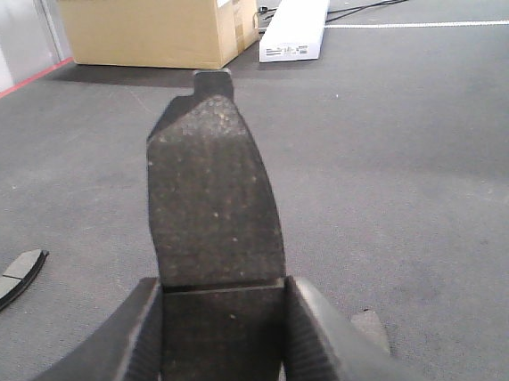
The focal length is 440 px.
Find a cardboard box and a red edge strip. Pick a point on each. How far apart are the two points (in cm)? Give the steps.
Cardboard box: at (143, 33), depth ≈ 108.1 cm
Red edge strip: at (14, 88), depth ≈ 114.6 cm
Difference in the image plane ≈ 36.6 cm
Depth difference = 114.6 − 108.1 = 6.5 cm
Straight-line distance = √(difference in the image plane² + depth difference²) = √(36.6² + 6.5²) = 37.2 cm
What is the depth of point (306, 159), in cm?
66.1
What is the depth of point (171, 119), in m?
0.116
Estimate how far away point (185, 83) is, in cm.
100.9
